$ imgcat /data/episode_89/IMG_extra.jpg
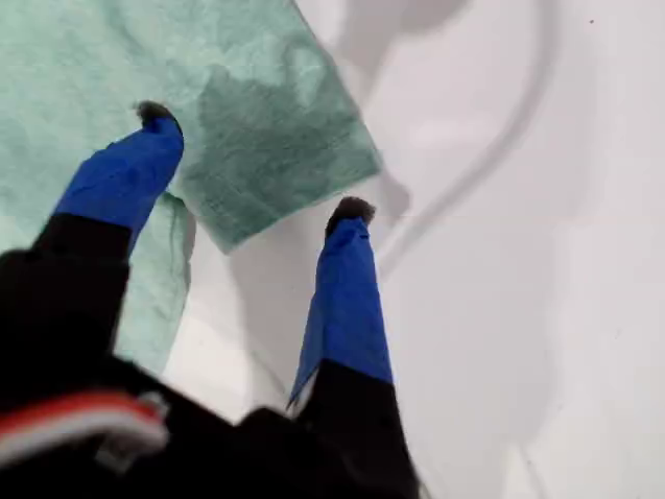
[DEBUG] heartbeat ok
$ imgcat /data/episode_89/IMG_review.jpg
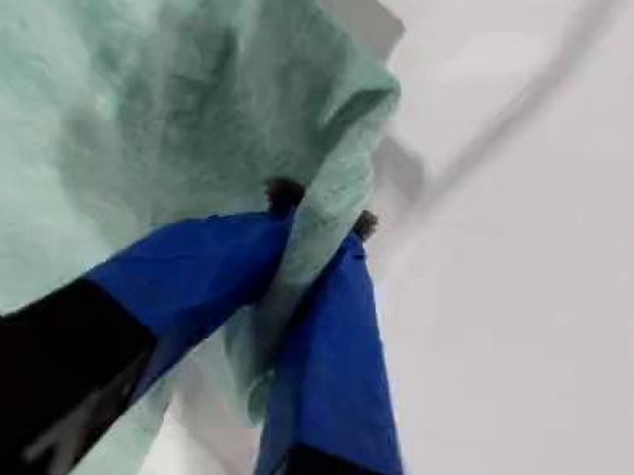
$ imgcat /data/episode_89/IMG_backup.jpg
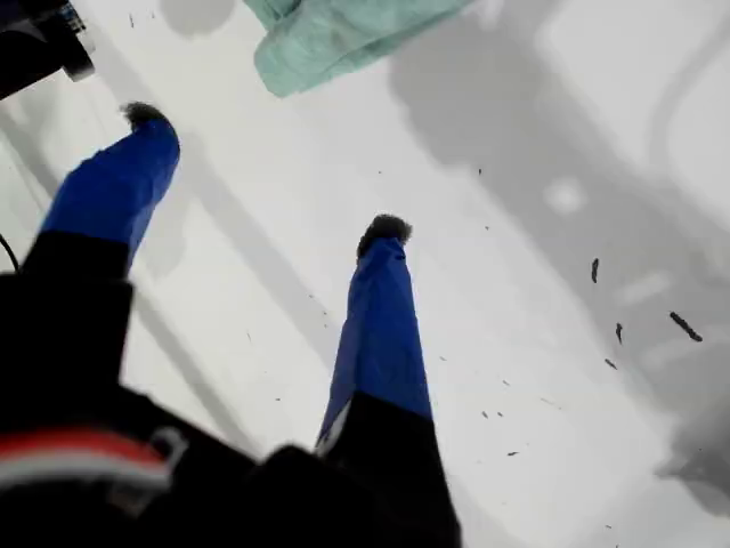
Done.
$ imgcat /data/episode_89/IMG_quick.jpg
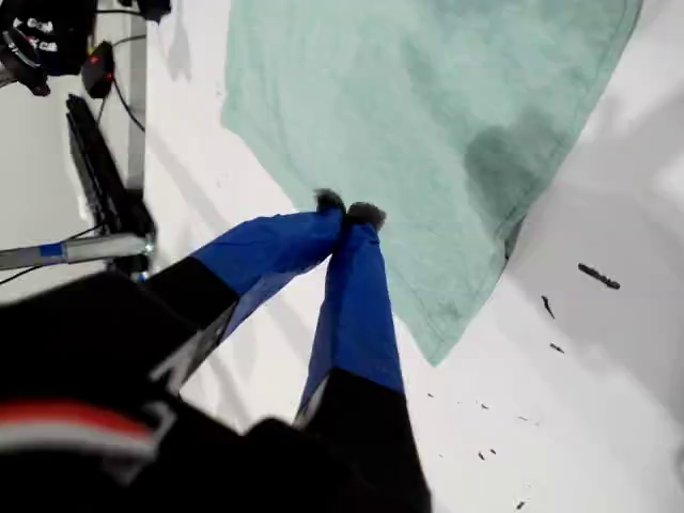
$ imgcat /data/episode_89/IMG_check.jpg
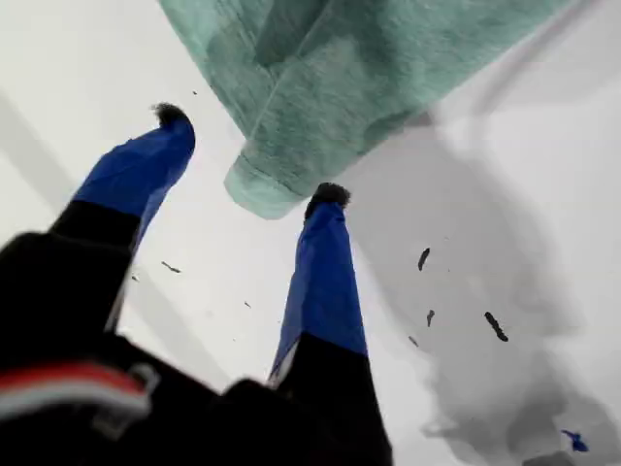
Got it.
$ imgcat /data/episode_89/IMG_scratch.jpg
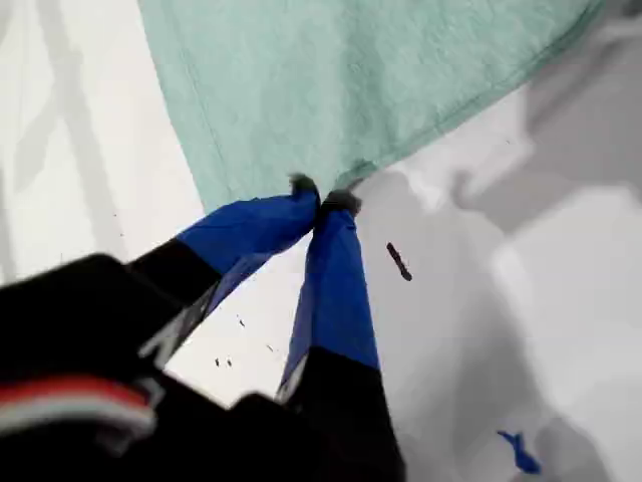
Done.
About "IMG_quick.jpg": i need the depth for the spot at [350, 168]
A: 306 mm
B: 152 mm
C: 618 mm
A
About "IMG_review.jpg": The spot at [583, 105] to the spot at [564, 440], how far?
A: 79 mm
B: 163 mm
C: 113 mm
C
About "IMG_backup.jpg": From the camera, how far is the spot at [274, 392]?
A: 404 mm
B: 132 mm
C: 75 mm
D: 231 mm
A
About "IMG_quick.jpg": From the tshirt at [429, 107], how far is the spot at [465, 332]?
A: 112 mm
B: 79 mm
A
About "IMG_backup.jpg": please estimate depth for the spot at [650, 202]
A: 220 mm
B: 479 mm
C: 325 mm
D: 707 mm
A
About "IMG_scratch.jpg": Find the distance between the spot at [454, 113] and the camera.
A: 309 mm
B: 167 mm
B
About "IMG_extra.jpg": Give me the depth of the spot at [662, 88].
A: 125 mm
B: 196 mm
B
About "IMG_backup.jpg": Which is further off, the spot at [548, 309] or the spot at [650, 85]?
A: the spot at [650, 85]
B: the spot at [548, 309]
B
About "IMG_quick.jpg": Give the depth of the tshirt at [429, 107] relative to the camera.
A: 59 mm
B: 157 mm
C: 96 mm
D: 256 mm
D
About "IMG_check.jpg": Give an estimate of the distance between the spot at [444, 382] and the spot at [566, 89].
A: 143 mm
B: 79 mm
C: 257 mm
A
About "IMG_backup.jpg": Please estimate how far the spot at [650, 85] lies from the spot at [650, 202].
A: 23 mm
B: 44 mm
B
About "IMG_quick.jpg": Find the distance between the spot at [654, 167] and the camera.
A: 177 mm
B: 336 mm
A
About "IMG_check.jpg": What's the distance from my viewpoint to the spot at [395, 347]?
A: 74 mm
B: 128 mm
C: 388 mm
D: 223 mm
D
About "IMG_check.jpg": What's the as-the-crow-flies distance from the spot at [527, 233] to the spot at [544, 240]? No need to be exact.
6 mm
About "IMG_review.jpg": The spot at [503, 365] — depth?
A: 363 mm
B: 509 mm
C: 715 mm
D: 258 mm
D
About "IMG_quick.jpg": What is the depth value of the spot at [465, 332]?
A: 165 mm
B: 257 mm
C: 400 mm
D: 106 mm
B
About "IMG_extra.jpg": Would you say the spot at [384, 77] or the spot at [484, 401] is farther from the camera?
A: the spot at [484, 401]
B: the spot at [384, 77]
A
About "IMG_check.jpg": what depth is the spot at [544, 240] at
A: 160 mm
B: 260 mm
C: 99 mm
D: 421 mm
A
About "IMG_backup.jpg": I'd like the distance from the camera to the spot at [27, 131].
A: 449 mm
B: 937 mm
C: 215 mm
A
